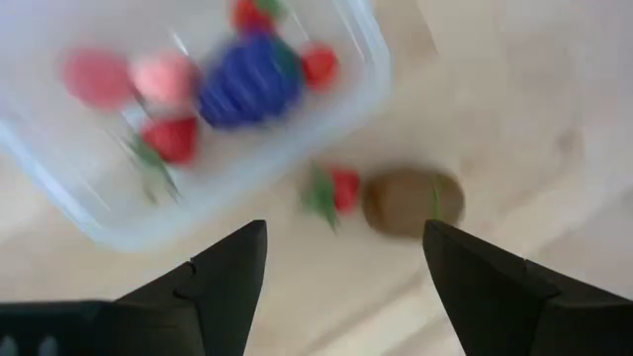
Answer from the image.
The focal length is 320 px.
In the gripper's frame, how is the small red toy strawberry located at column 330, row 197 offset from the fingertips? left 0.3 centimeters / down 2.1 centimeters / forward 8.4 centimeters
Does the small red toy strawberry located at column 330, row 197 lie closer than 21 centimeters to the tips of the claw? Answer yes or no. yes
